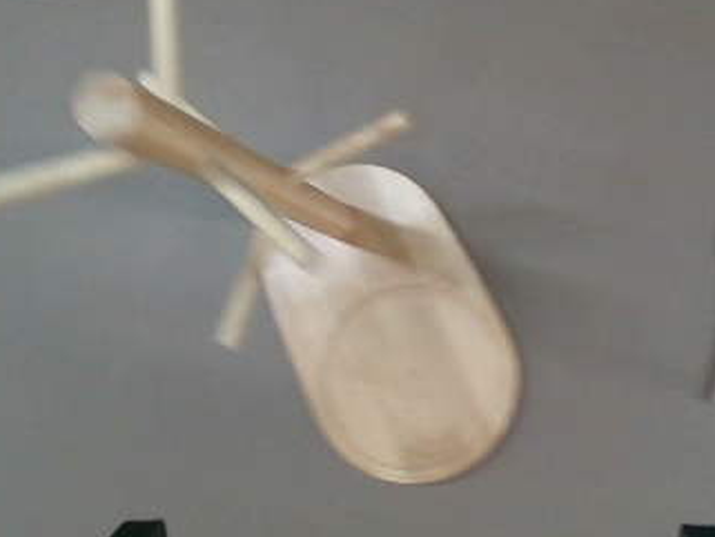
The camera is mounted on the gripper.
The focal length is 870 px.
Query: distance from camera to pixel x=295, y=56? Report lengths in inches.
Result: 24.4 inches.
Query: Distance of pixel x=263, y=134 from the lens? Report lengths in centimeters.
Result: 62.1 centimeters.
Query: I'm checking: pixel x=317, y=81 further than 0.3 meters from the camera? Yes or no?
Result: Yes.
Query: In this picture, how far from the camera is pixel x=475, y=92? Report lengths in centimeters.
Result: 58.2 centimeters.
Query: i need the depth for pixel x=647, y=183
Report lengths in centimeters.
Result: 54.5 centimeters.
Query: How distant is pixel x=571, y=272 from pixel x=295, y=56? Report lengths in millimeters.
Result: 248 millimeters.
